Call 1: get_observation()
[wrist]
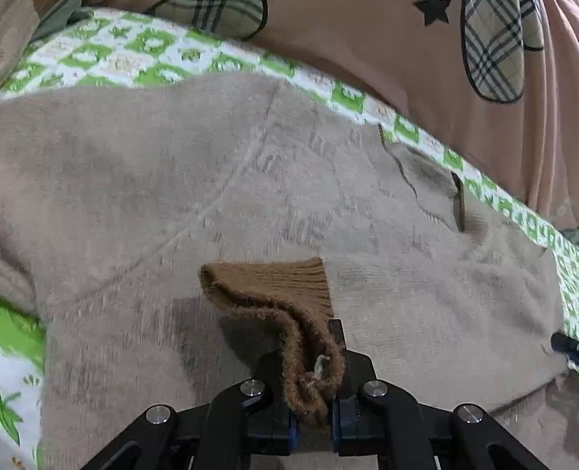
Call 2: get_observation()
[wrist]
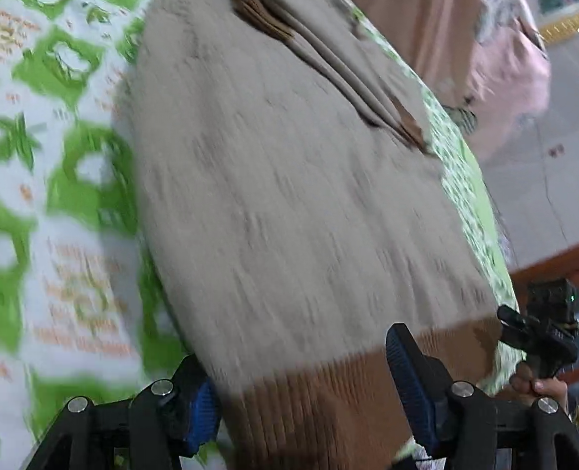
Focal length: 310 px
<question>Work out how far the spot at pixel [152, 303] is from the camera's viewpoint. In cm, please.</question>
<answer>12.7</answer>
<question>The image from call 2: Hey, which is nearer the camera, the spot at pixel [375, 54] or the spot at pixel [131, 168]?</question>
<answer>spot at pixel [131, 168]</answer>
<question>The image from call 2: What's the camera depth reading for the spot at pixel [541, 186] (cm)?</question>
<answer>142.0</answer>
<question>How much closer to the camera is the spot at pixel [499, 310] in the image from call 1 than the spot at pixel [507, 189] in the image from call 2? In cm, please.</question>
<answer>135.2</answer>
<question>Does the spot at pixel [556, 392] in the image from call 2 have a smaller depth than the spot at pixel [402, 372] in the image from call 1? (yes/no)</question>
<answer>no</answer>
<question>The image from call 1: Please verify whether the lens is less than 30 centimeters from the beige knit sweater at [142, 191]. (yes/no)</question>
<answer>yes</answer>
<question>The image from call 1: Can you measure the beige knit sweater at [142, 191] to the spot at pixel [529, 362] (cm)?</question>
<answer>34.2</answer>
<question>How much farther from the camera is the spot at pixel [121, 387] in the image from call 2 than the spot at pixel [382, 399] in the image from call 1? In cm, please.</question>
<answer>2.9</answer>
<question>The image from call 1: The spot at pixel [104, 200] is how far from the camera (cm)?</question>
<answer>13.3</answer>
